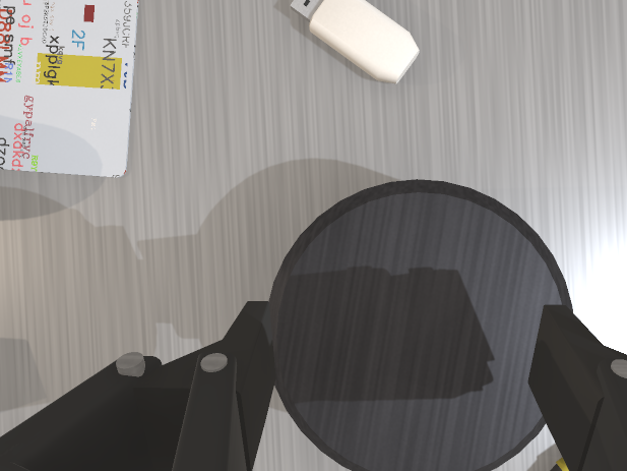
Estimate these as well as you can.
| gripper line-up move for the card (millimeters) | left 117; up 47 |
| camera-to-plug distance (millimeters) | 154 |
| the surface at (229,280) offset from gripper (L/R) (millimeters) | left 56 |
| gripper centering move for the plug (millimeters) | left 11; up 63 |
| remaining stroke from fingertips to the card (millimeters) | 80 |
